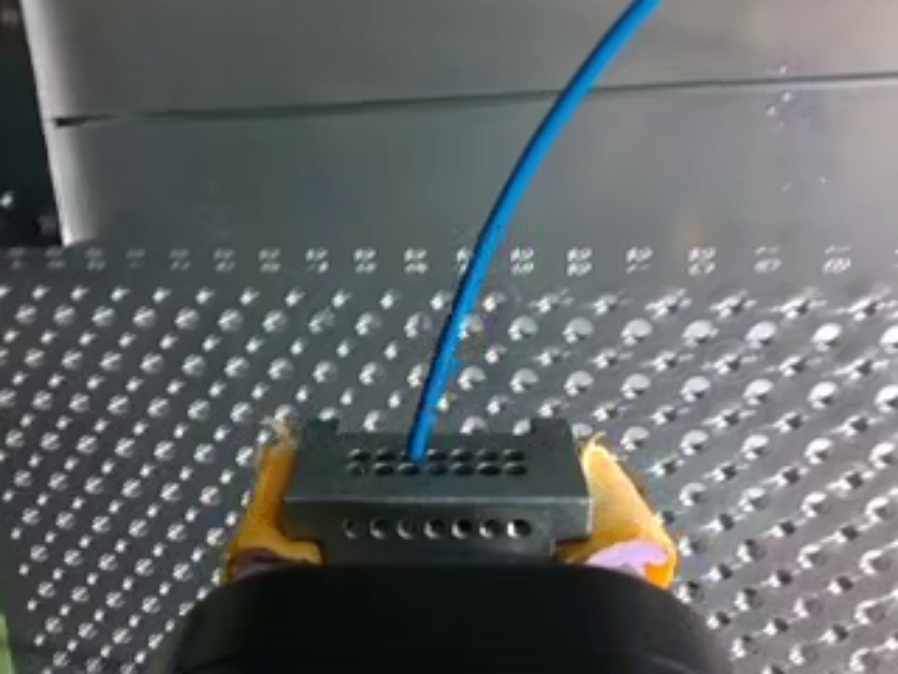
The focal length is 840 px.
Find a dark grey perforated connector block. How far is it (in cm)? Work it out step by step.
Location: (481, 504)
Opposite edges: (287, 492), (587, 492)
Size in pixels = 587 - 287 = 300 px
Physical size ≈ 4.2 cm
Depth = focal length · physical size / size in pixels = 840 · 4.2 / 300 = 11.8 cm
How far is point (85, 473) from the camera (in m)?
0.387
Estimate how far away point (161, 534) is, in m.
0.385
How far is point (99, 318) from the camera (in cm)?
35.9
